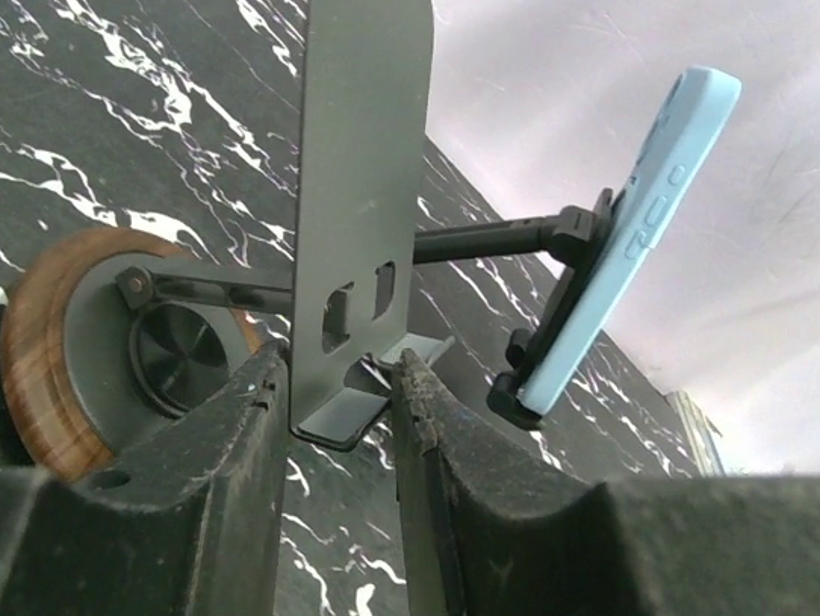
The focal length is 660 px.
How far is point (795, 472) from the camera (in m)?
0.757
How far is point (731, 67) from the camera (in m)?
0.502
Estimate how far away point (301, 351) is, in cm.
13.9
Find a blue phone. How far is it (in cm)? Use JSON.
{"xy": [702, 97], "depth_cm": 22.0}
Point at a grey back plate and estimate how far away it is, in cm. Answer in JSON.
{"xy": [368, 67], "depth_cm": 13.4}
